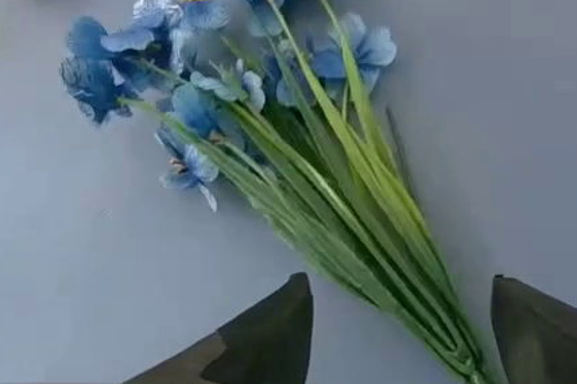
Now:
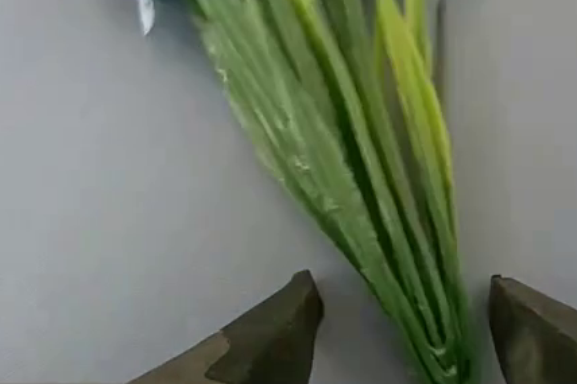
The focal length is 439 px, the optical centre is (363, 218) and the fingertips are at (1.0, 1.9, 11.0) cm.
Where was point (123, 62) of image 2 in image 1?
[201, 232]
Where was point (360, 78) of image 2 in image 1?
[348, 199]
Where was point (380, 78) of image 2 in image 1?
[362, 195]
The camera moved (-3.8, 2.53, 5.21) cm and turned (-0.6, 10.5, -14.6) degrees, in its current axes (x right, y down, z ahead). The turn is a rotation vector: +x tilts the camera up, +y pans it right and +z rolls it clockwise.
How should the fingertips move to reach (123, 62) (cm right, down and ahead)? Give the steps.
In image 1: (201, 232)
Lens distortion: small
With the camera's turn undone = (201, 232) rotated by (0.6, -10.5, 14.6) degrees = (105, 173)
Shift in y = 173 - 62 = 111 px
Pixels from centre = 173 - 218 = -45 px
Depth = (focal length * move down - pixels from centre * move ahead) / shift = (439 * 2.53 - (-45) * 5.21) / 111 = (1110.67 - (-234.45)) / 111 = 1345.12 / 111 = 12.1 cm
Right of the camera = (x - centre x) * depth / focal length = (123 - 363) * 12.1 / 439 = -6.6 cm
Down from the camera = (y - centre y) * depth / focal length = (62 - 218) * 12.1 / 439 = -4.3 cm
Offset = (right, down, depth) - fingertips = (-6.6, -4.3, 12.1) - (1.0, 1.9, 11.0) = (-7.6, -6.2, 1.1) cm
Is that point where the fingertips would close? no
